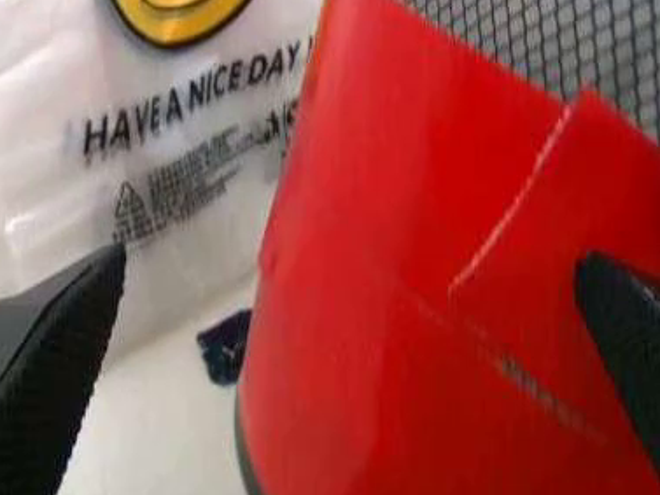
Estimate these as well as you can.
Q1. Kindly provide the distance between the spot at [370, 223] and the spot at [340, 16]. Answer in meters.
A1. 0.047 meters

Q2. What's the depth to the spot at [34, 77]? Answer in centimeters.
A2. 32.9 centimeters

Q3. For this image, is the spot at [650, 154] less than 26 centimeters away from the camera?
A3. yes

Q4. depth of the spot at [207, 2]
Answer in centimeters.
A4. 40.2 centimeters

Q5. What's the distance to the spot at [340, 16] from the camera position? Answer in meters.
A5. 0.169 meters

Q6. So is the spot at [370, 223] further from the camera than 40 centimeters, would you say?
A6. no

